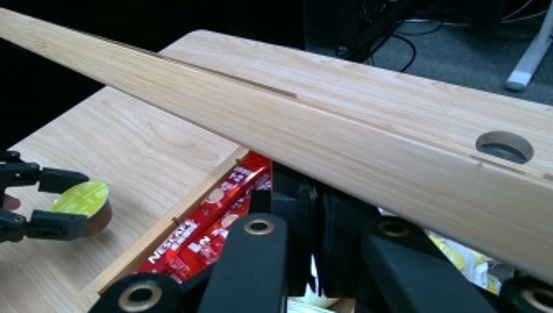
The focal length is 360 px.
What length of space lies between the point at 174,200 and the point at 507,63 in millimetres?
1587

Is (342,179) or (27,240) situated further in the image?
(27,240)

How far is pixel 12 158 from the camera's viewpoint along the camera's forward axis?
0.316m

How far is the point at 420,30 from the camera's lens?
1.767 metres

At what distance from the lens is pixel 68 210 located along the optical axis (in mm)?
307

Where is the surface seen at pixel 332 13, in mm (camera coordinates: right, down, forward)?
(247, -631, 1580)

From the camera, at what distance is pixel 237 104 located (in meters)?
0.087

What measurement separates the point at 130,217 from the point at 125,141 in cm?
13.3

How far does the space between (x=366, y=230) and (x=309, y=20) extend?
1737 millimetres

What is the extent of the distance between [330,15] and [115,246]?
4.892ft

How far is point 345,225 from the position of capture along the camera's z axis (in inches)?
3.15

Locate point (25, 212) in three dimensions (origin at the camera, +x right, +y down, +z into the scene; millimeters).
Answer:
(-288, 64, 403)

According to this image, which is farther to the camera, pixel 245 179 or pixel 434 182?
pixel 245 179

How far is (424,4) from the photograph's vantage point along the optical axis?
6.249ft

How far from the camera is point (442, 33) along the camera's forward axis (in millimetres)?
1718

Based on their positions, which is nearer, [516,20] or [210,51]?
[210,51]

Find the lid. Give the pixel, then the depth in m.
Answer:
(340, 136), 0.074 m

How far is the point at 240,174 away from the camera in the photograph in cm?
27.5
